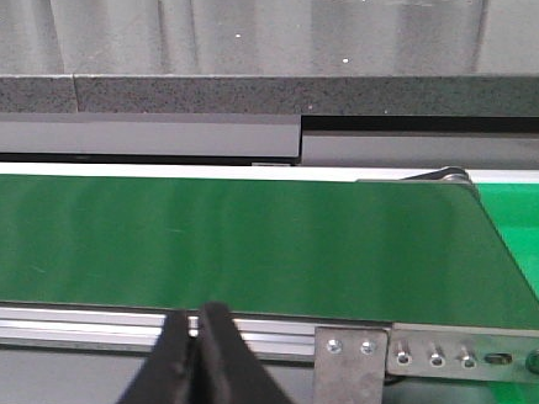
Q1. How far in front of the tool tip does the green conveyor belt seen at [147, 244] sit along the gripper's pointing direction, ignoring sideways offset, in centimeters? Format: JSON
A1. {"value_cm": 22.8}

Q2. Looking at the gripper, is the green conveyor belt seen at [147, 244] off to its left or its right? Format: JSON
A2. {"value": "left"}

